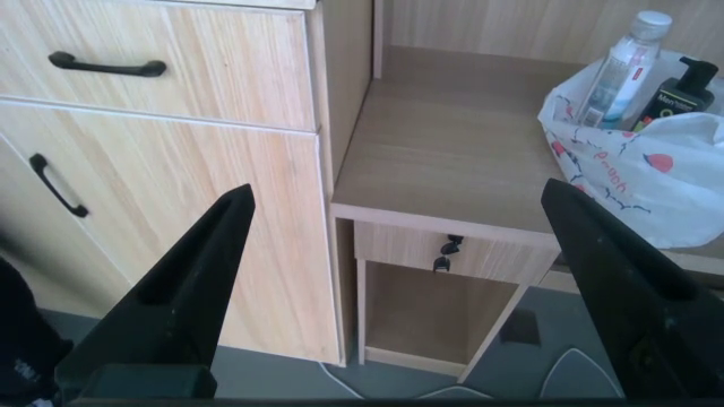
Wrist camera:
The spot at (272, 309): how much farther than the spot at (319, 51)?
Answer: Looks like 405 mm.
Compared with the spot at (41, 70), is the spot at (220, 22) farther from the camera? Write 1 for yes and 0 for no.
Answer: 0
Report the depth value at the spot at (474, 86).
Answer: Somewhere near 658 mm.
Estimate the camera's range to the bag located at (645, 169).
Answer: Its depth is about 410 mm.
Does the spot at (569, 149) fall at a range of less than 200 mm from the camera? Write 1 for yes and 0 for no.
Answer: 0
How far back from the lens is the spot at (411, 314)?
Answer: Maybe 959 mm.
